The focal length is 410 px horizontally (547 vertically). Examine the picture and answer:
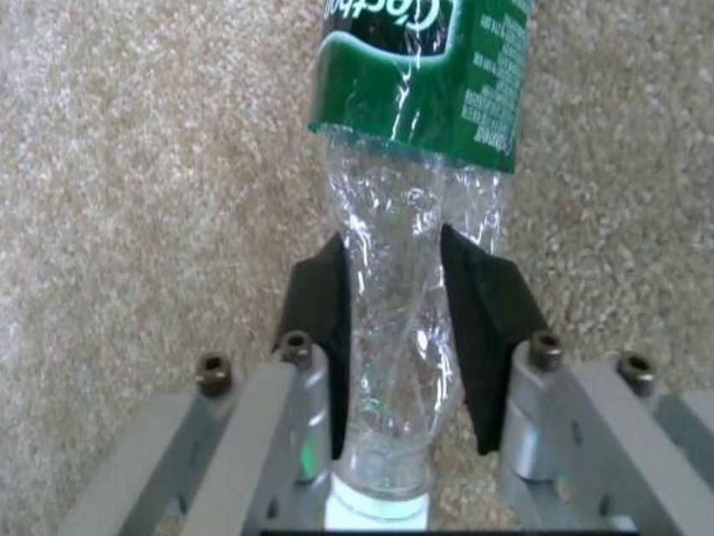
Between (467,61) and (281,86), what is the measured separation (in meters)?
0.12

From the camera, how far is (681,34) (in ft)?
0.51

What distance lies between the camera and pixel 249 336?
0.22m

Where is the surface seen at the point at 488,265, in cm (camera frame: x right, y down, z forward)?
(3.5, -0.1, 10.8)

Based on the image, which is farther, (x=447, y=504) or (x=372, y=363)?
(x=447, y=504)

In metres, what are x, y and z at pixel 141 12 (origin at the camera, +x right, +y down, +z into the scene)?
(-0.125, -0.111, 0.236)

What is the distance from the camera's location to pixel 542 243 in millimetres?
169

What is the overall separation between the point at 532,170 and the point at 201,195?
6.52 inches

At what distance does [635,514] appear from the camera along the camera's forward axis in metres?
0.06

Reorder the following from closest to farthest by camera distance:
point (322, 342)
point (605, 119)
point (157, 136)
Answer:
point (322, 342) < point (605, 119) < point (157, 136)

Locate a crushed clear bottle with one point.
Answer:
(403, 237)

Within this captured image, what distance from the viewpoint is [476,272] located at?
4.16 inches

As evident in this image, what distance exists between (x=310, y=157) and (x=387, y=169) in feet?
0.24

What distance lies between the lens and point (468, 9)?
0.12 metres

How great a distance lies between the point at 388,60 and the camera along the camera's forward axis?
125mm

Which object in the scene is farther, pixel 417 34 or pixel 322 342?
pixel 417 34

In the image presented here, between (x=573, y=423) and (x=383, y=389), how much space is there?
0.241 ft

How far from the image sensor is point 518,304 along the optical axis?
9.7 cm
